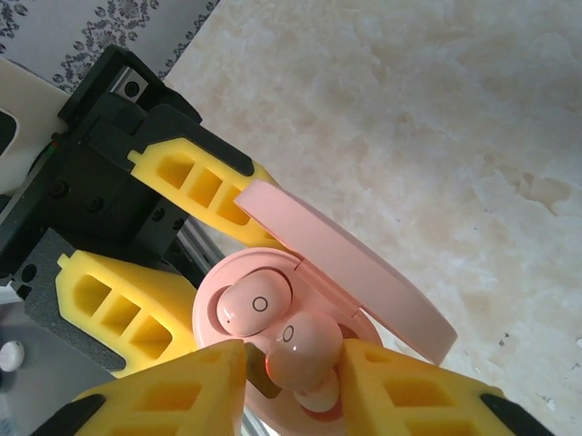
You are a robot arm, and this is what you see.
tool tip to the tiny pale pink plastic earbud at (257, 300)	0.017 meters.
TCP centering move for the tiny pale-pink plastic earbud at (306, 350)	Right by 0.003 meters and up by 0.009 meters.
